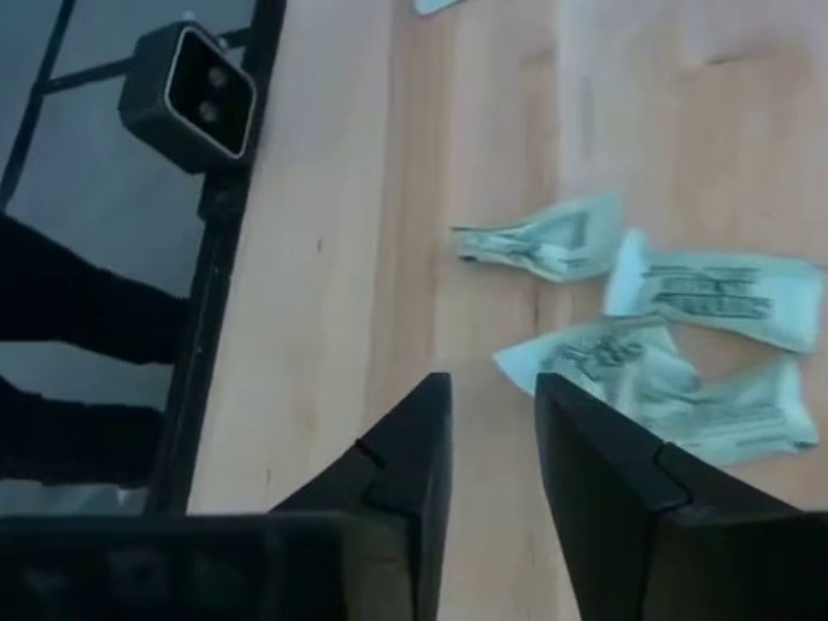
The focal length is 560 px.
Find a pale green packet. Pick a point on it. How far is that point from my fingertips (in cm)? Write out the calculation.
Where the fingertips would meet: at (506, 403), depth ≈ 10.9 cm
Pale green packet: at (749, 294), depth ≈ 16.9 cm
Ahead = object depth − fingertip depth = 16.9 − 10.9 = 6.0 cm
Right of the fingertips ≈ 8.0 cm
Down from the fingertips ≈ -2.3 cm
Total distance = √(ahead² + right² + down²) = √(6.0² + 8.0² + (-2.3)²) = 10.3 cm
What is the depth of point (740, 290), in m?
0.170
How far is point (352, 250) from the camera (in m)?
0.225
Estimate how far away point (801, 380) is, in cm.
16.1
